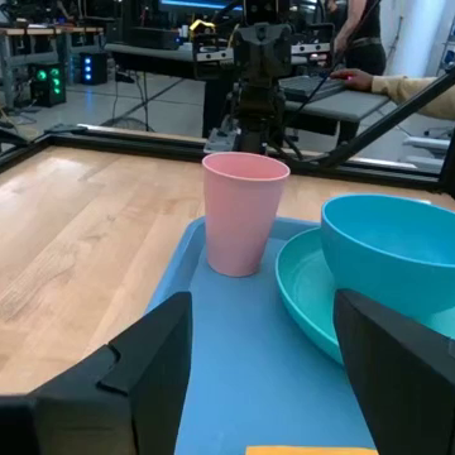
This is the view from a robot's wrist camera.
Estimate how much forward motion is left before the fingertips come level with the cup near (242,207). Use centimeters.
I'd say 27.0 centimeters.
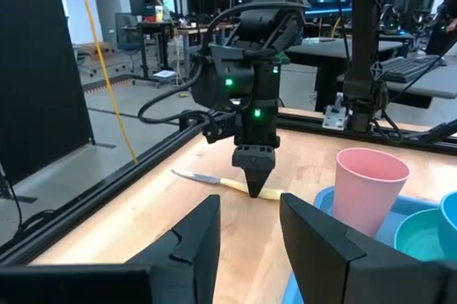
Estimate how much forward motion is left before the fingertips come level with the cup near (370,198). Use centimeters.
I'd say 19.2 centimeters.
